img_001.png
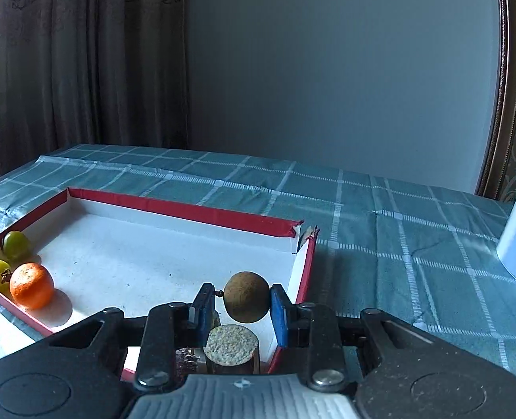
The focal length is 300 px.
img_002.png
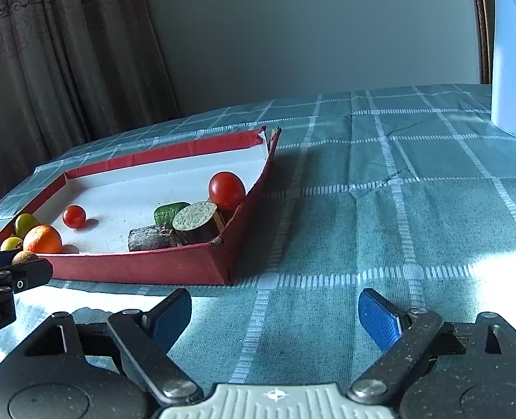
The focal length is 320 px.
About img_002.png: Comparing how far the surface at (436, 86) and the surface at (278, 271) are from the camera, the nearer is the surface at (278, 271).
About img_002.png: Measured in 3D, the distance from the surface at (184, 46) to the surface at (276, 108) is 884 mm.
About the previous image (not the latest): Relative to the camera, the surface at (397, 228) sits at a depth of 354 mm.
